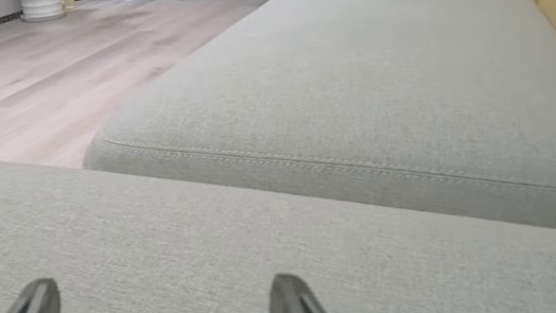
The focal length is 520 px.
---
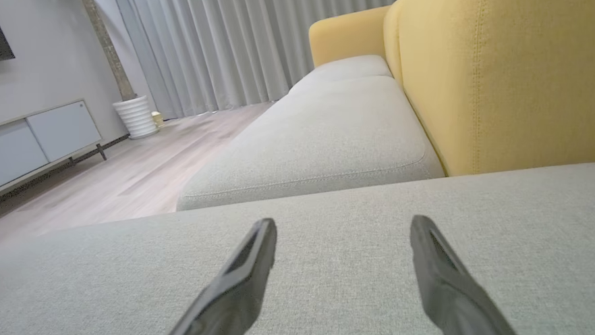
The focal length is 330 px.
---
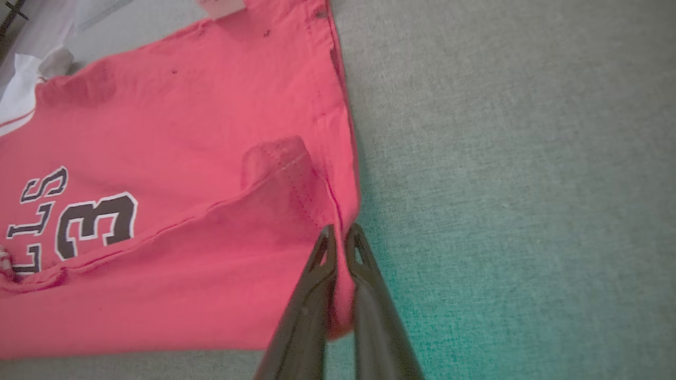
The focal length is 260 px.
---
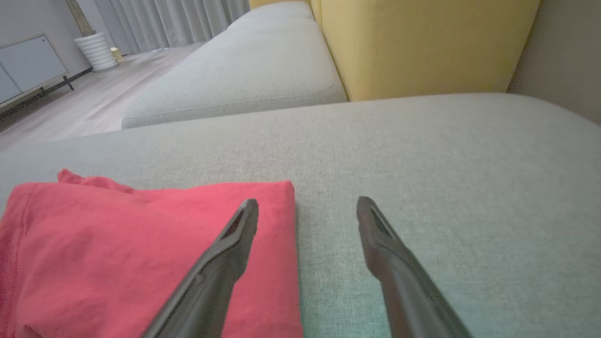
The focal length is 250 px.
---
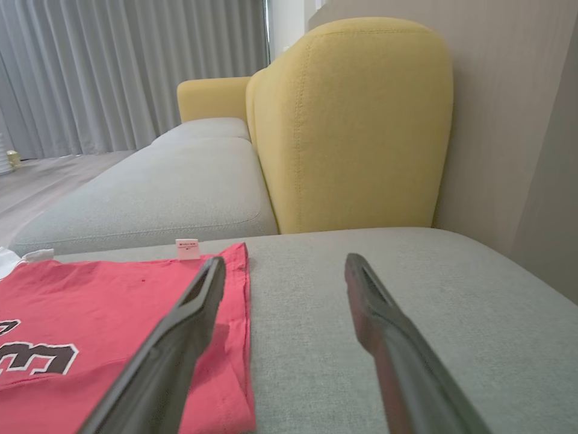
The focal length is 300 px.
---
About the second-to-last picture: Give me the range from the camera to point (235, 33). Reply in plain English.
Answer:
Around 112.0 cm.
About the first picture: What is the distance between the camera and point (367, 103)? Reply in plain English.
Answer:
Around 57.5 cm.
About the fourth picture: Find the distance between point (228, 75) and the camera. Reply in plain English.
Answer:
It's roughly 63.1 cm from the lens.
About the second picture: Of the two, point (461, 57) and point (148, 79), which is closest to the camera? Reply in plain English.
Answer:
Going with point (461, 57).
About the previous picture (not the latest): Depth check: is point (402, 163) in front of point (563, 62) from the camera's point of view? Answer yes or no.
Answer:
yes
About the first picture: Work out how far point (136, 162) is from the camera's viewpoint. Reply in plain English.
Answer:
About 55.2 cm from the camera.
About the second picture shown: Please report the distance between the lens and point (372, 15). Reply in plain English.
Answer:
Estimated at 264.7 cm.
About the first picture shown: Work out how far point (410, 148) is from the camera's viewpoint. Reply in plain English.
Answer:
About 51.7 cm.
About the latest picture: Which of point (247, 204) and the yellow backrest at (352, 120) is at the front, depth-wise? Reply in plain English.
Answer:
The yellow backrest at (352, 120) sits closer.
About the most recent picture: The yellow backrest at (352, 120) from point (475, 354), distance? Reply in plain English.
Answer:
That's roughly 38.7 cm.
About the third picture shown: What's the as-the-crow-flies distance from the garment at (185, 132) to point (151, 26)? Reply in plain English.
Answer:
They're about 15.2 cm apart.
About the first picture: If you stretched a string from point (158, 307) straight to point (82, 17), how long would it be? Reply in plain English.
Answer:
It's about 343.6 cm.
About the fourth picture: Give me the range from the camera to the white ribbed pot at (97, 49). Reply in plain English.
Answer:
About 279.5 cm from the camera.
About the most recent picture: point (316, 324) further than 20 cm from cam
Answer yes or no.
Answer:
yes
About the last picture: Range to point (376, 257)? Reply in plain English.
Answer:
Looks like 38.1 cm.
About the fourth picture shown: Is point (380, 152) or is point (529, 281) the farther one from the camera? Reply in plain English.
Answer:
Point (380, 152), it's more distant.
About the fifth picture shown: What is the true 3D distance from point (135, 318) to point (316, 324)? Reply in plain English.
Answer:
Approximately 16.9 cm.
